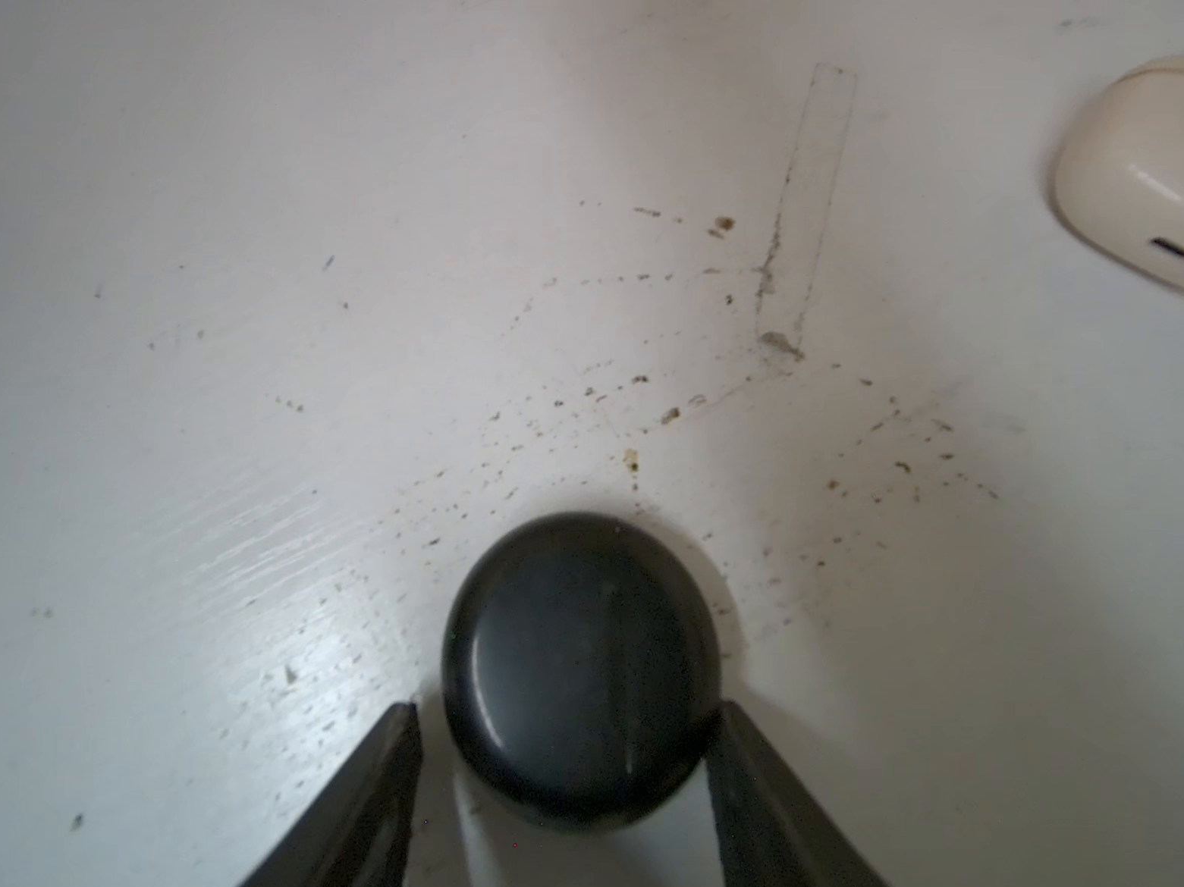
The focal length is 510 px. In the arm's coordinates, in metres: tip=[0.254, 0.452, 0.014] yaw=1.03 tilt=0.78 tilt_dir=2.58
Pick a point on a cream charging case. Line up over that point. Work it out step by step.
Cream charging case: pixel (1161, 175)
Where the gripper would land: (555, 732)
Error right in the picture ≈ 0.132 m
Error up in the picture ≈ 0.103 m
Picture right, in the arm's axes = (cos(yaw), sin(yaw)) = (cos(1.03), sin(1.03)) = (0.515, 0.857)
Picture up, in the arm's axes = (-sin(yaw), cos(yaw)) = (-0.857, 0.515)
Move = error right × picture right + error up × picture up = 0.132 × (0.515, 0.857) + 0.103 × (-0.857, 0.515) = (-0.020, 0.166) m
Target = tip + move = (0.254, 0.452) + (-0.020, 0.166) = (0.234, 0.618) m
Distance to move = √((-0.020)² + 0.166²) = 0.167 m
Already lined up (within 0.02 m)? 0.167 ≥ 0.02, so no
